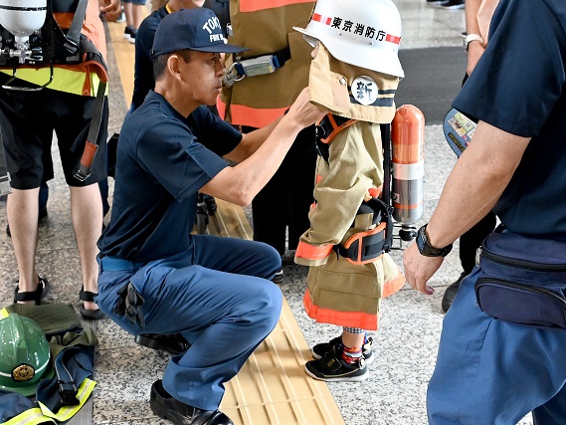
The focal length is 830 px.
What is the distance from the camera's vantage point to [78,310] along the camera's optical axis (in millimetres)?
3429

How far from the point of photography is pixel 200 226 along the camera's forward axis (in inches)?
159

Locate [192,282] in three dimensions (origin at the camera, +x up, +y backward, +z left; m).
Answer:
(-0.23, -2.69, 0.30)

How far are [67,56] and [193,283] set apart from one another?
40.8 inches

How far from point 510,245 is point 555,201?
0.45 feet

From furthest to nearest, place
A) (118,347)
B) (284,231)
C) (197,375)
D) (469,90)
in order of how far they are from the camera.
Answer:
(284,231) > (118,347) > (197,375) > (469,90)

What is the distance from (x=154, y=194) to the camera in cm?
273

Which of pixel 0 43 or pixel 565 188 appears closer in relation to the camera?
pixel 565 188

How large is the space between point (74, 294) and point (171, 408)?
1011 millimetres

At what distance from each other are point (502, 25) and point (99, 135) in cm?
204

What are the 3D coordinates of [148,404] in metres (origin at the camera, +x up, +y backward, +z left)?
(-0.66, -2.85, 0.46)

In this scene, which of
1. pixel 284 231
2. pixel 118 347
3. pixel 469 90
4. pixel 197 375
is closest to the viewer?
pixel 469 90

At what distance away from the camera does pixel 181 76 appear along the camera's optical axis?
106 inches

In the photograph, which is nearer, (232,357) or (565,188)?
(565,188)

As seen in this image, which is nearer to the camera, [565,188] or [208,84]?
[565,188]

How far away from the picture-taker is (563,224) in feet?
5.67

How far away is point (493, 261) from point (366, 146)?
3.07ft

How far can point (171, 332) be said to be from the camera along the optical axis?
2.78 meters

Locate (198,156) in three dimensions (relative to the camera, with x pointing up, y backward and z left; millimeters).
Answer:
(172, -2538, 261)

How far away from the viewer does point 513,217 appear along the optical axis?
1.79 meters

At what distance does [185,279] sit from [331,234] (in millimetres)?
498

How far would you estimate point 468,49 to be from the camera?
3347mm

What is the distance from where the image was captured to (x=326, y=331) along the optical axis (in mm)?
3302
